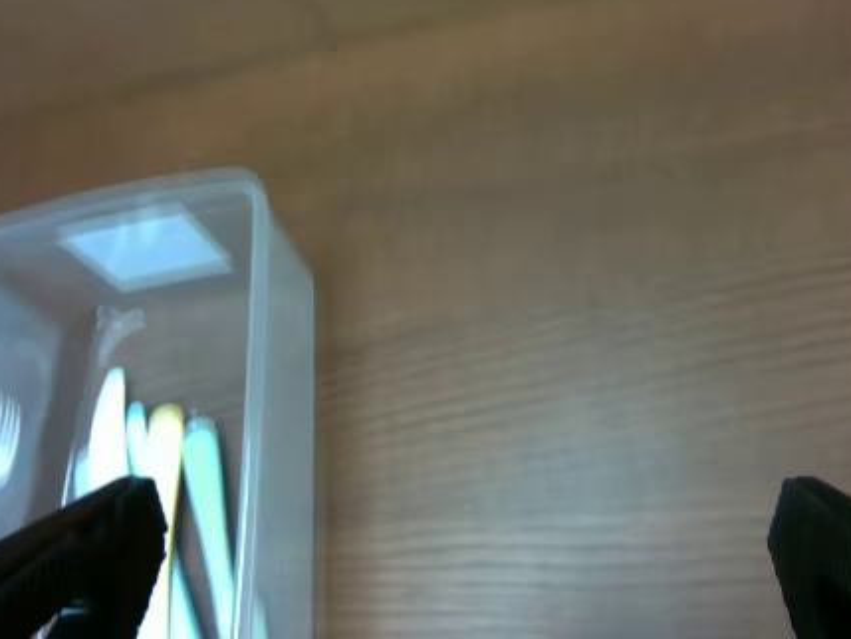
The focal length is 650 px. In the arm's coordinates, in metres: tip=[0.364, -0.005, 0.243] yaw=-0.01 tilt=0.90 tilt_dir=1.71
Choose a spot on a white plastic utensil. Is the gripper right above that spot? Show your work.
White plastic utensil: pixel (201, 459)
Spot straight below the gripper: (555, 571)
Gap right in the image ≈ -0.201 m
Gap up in the image ≈ 0.059 m
Image right, in the arm's axes = (cos(yaw), sin(yaw)) = (cos(-0.01), sin(-0.01)) = (1.000, -0.010)
Image up, in the arm's axes = (-sin(yaw), cos(yaw)) = (0.010, 1.000)
Move = gap right × image right + gap up × image up = -0.201 × (1.000, -0.010) + 0.059 × (0.010, 1.000) = (-0.200, 0.061) m
Target = tip + move = (0.364, -0.005) + (-0.200, 0.061) = (0.164, 0.056) m
Length of the move = √((-0.200)² + 0.061²) = 0.209 m
Lined up (within 0.02 m)? 0.209 ≥ 0.02, so no
